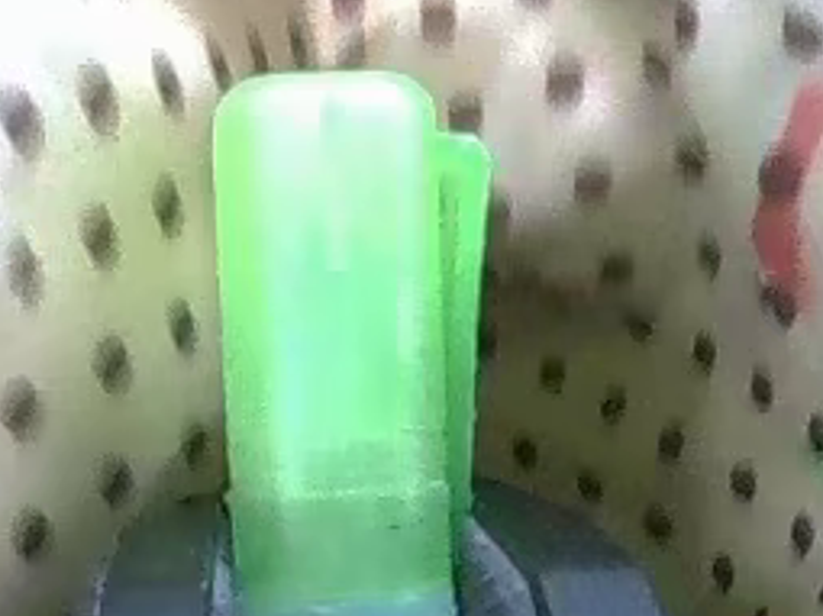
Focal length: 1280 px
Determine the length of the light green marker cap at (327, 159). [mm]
I make the light green marker cap at (327, 159) about 35 mm.

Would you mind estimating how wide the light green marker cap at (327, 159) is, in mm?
My estimate is 15 mm.

